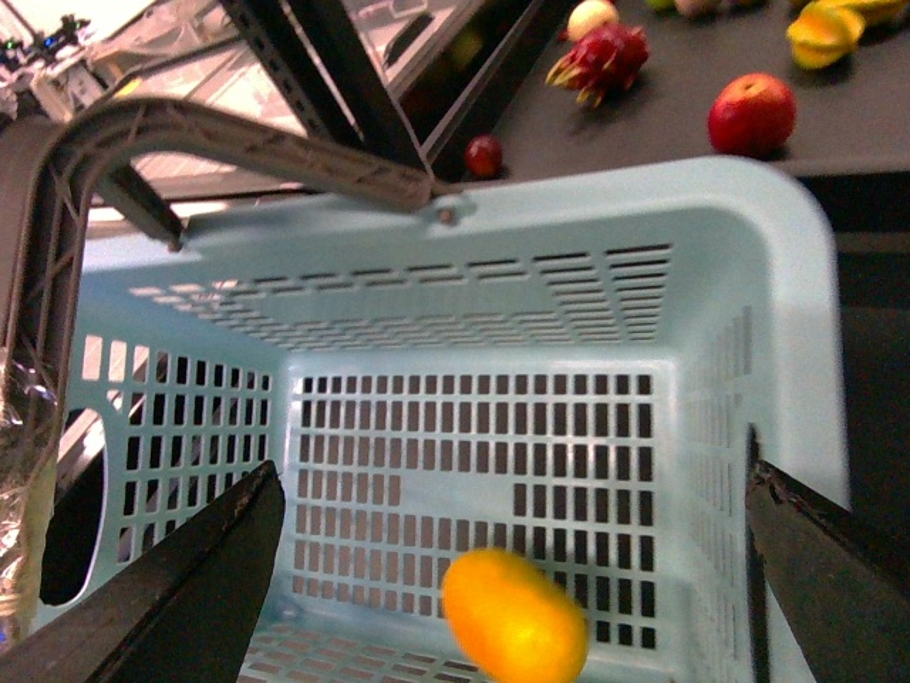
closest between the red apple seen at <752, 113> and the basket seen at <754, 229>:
The basket
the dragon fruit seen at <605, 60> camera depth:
84.4 cm
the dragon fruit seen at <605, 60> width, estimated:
14.0 cm
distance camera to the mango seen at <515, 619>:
33.0 cm
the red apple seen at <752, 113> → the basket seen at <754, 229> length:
56.8 cm
